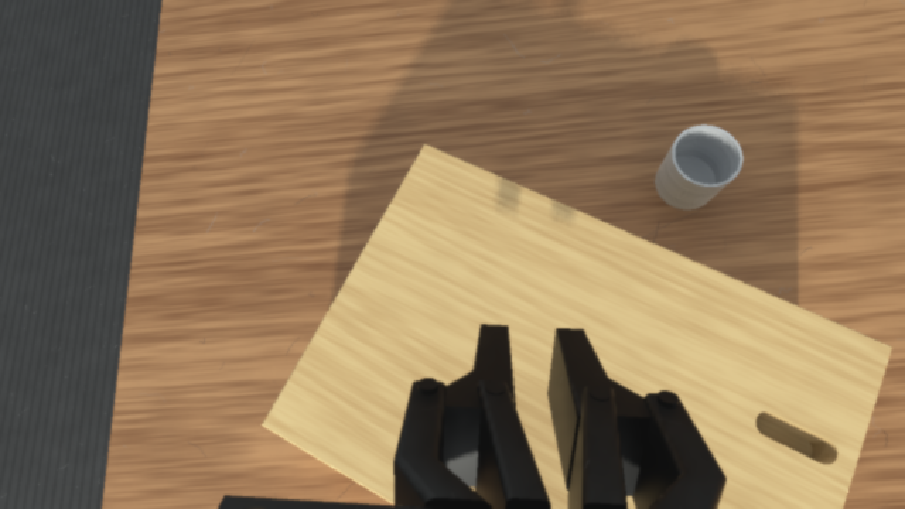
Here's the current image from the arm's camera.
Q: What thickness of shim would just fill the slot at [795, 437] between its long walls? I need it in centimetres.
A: 0.8 cm
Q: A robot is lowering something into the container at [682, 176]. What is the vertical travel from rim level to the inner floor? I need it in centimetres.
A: 2.6 cm
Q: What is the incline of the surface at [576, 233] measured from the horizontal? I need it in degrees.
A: 0°
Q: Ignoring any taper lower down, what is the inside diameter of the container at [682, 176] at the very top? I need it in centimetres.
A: 2.8 cm
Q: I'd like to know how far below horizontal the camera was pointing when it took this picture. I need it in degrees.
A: 73°
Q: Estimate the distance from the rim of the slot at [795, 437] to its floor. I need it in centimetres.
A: 1.4 cm
